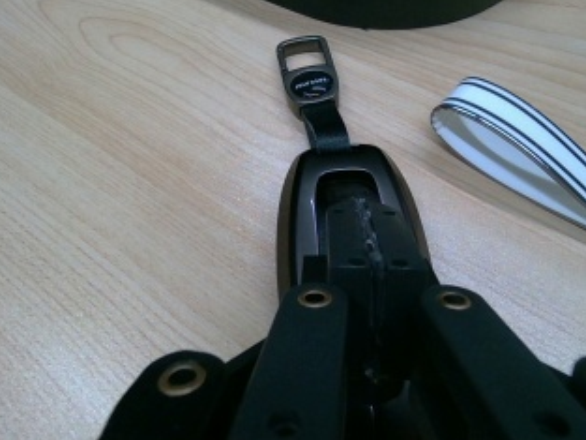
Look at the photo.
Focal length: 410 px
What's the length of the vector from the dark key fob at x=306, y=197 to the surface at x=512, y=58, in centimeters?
12.0
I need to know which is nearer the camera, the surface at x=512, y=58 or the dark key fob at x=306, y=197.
dark key fob at x=306, y=197
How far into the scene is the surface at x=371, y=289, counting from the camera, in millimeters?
76
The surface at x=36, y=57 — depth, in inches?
7.3
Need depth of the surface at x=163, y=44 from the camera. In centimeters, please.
18.3
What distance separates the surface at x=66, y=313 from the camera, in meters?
0.122
